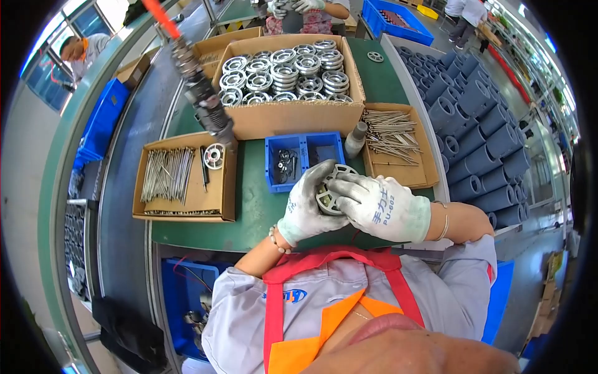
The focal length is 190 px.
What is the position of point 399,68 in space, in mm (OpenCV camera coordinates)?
(466, -524, 633)

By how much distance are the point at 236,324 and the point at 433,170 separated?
65.1cm

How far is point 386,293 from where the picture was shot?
214 mm

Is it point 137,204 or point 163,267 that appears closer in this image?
point 137,204

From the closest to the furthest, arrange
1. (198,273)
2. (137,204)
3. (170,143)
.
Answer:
(137,204) → (170,143) → (198,273)

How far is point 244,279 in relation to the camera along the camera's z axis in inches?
13.21

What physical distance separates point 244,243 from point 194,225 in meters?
0.173

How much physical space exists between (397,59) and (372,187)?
790 mm

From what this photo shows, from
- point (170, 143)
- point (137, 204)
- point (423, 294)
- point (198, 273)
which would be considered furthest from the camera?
point (198, 273)

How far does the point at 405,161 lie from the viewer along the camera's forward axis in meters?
0.549

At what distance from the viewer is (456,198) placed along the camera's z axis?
61.7 centimetres

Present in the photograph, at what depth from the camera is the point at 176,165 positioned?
55.3 cm

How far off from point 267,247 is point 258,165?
1.022ft

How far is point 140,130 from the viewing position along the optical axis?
27.65 inches

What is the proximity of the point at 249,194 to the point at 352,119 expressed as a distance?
0.372 meters

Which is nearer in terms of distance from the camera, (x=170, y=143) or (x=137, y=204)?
(x=137, y=204)

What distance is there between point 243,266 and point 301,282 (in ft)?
0.513

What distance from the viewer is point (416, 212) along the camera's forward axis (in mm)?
206

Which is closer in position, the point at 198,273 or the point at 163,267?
the point at 163,267

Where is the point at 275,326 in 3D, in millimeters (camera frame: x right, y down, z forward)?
(-23, 171, 188)

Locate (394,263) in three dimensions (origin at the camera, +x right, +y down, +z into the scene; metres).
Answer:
(0.168, 0.129, 0.273)

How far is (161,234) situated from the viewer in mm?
539

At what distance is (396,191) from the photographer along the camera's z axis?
8.46 inches
